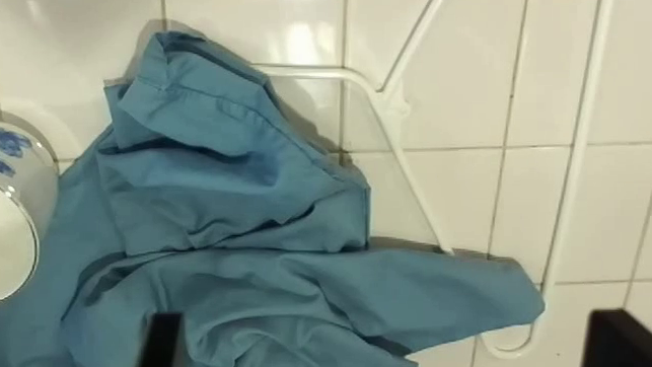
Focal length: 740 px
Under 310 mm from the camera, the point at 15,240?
No
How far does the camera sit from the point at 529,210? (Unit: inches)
Estimated at 21.4 in.
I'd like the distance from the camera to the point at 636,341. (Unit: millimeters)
Around 145 mm.
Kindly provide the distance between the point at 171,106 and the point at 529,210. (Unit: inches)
It comes to 10.4 in.
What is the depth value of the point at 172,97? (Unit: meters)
Its depth is about 0.449 m.
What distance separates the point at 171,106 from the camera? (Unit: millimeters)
Somewhere near 450 mm.
